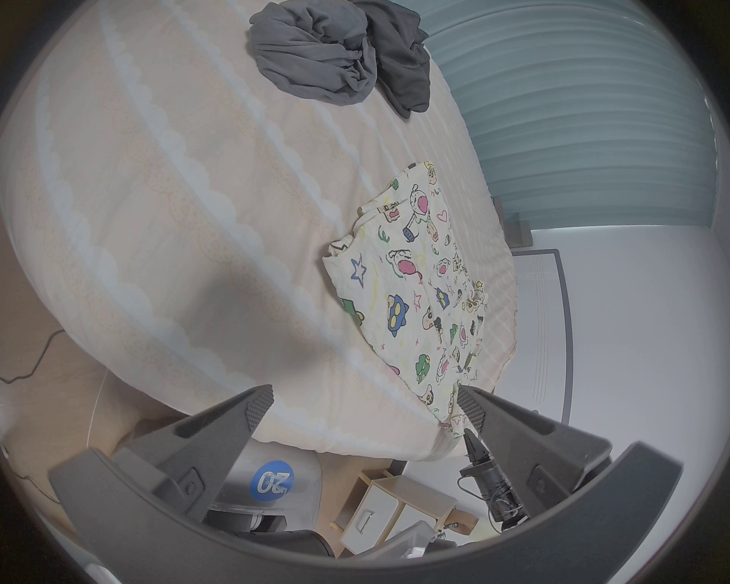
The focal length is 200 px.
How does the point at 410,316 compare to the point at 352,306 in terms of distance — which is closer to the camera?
the point at 352,306

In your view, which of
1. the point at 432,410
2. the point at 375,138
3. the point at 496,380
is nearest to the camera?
the point at 375,138

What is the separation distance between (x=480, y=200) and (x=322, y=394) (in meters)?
0.95

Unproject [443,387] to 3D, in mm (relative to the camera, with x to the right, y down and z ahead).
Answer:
(153, 183, 340)

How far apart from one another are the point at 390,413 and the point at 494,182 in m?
1.80

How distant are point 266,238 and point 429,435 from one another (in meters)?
0.45

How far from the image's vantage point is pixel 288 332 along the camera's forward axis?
0.465 feet

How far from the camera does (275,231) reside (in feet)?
0.44

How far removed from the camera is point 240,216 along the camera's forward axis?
4.51 inches

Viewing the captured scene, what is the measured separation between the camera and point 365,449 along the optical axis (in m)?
0.22

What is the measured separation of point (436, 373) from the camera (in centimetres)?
31.8

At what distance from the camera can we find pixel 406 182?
26.6cm

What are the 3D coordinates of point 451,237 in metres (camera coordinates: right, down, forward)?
(0.186, -0.116, 0.389)

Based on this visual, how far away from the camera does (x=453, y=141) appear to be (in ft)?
1.78

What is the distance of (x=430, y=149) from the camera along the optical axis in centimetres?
36.9

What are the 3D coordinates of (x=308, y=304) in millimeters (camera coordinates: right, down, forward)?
(-44, 10, 154)

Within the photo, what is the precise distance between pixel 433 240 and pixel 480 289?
11.58 inches

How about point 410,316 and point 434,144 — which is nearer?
point 410,316

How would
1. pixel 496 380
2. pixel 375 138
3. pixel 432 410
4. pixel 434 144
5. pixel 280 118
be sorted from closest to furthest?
pixel 280 118 → pixel 375 138 → pixel 432 410 → pixel 434 144 → pixel 496 380

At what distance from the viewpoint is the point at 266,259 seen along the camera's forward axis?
129mm

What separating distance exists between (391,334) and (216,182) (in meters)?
0.21

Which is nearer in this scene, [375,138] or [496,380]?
[375,138]

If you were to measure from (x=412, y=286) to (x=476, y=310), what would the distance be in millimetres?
422
